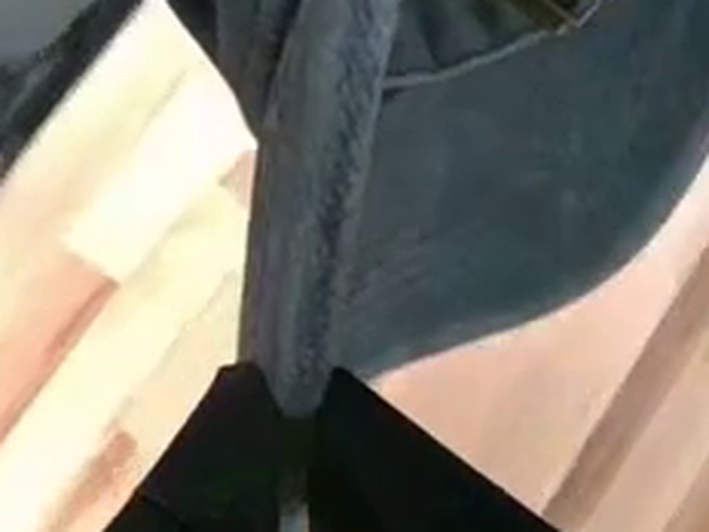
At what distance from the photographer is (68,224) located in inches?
19.72

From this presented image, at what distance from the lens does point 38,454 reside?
18.05 inches

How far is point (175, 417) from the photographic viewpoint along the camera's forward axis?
0.463m

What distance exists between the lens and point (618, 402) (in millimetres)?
458

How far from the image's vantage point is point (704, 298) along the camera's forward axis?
0.473 metres

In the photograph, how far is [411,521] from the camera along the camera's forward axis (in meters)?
0.072

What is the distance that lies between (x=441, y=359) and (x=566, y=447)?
65 mm

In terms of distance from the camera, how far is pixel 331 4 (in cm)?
9.0

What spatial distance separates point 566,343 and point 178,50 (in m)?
0.255

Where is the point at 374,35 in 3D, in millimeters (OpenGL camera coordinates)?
(1, 21, -91)

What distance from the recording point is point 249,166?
50.9 centimetres

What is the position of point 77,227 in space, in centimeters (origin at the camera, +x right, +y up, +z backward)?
(-14.4, 2.0, -50.0)

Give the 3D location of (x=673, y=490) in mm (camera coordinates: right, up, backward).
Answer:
(132, -94, -444)

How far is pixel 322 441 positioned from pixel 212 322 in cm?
39.7

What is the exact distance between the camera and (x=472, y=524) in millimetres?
72

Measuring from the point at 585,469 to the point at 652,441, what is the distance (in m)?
0.031

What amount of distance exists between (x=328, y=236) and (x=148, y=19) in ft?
1.588

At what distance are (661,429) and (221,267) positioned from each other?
0.211 m
